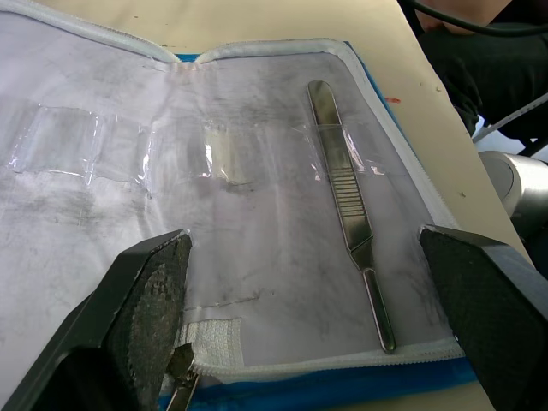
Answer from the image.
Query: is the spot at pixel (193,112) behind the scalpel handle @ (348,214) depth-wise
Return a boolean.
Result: True
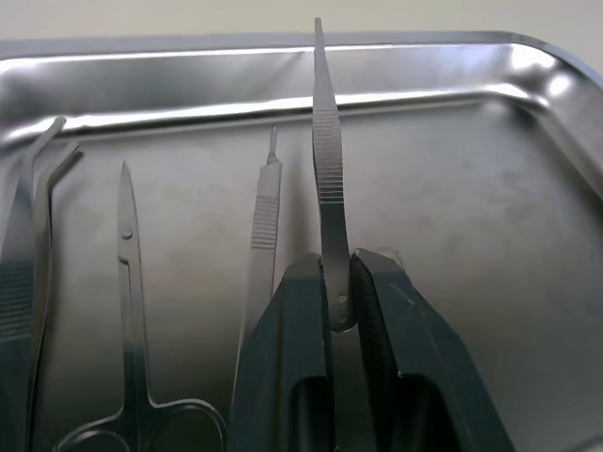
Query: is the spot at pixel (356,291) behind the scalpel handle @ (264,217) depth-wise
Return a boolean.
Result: False
